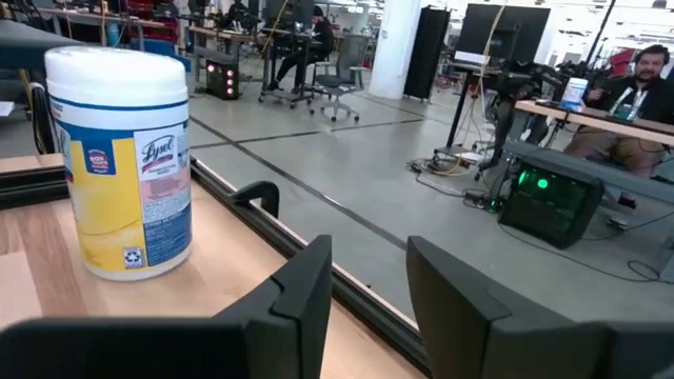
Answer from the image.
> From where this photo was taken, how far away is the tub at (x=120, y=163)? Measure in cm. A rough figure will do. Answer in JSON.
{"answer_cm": 29}
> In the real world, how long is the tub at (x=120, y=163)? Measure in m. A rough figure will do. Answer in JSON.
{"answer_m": 0.22}
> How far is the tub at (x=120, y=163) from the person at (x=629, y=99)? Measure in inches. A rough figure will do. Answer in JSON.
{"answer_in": 119}
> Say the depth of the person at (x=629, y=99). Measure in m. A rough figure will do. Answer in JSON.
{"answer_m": 2.30}
